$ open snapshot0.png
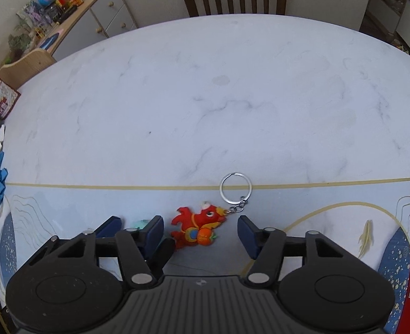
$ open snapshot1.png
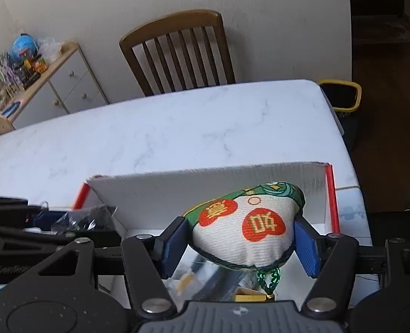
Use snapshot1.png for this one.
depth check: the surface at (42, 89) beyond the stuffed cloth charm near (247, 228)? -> yep
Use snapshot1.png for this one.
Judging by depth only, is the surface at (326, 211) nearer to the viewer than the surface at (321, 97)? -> yep
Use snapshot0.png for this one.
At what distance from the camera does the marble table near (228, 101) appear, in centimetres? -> It's 21.4 cm away.
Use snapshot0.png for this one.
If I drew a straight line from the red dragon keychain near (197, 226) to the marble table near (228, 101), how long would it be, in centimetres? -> I'd say 13.7 cm.
